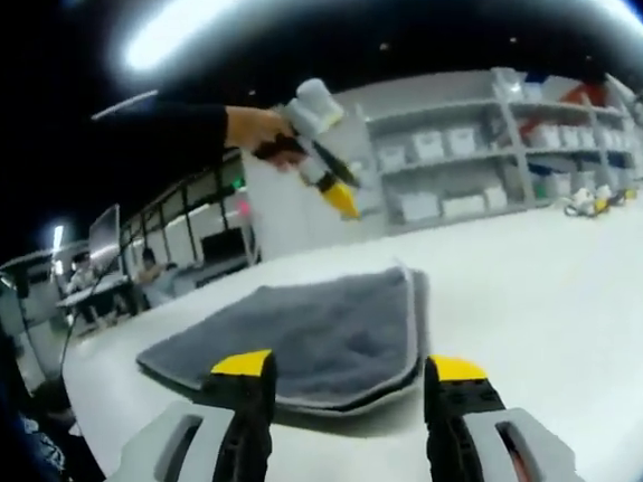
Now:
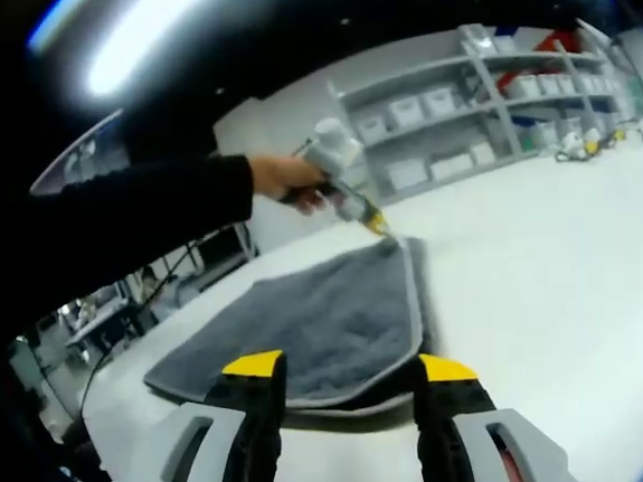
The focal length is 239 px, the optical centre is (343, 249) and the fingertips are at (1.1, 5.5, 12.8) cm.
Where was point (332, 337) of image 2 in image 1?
[332, 347]
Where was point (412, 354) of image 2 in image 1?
[407, 373]
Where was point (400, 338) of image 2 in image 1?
[396, 356]
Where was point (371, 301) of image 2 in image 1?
[371, 320]
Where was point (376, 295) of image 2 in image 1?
[376, 316]
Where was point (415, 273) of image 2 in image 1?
[415, 302]
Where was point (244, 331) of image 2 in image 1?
[244, 332]
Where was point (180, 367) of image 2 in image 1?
[177, 354]
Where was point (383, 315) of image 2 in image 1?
[381, 334]
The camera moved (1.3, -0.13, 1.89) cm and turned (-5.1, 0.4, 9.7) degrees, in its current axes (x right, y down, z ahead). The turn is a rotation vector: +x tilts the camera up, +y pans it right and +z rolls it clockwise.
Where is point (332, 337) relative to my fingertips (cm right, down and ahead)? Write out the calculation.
Same point in image 1: (332, 347)
Lens distortion: too large to triangulate
Estimated depth ≈ 19.3 cm
Right of the camera ≈ -0.9 cm
Down from the camera ≈ 7.5 cm
Offset = (right, down, depth) - fingertips = (-0.9, 7.5, 19.3) - (1.1, 5.5, 12.8) = (-2.0, 2.0, 6.5) cm
If I closed now, would that point be between the fingertips? no
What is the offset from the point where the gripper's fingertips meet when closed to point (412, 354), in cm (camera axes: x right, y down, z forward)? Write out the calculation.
Same point in image 1: (407, 373)
Lens distortion: too large to triangulate
Estimated depth ≈ 12.2 cm
Right of the camera ≈ 3.9 cm
Down from the camera ≈ 5.9 cm
Offset = (right, down, depth) - fingertips = (3.9, 5.9, 12.2) - (1.1, 5.5, 12.8) = (2.8, 0.4, -0.6) cm
If I closed now, would that point be between the fingertips? maybe
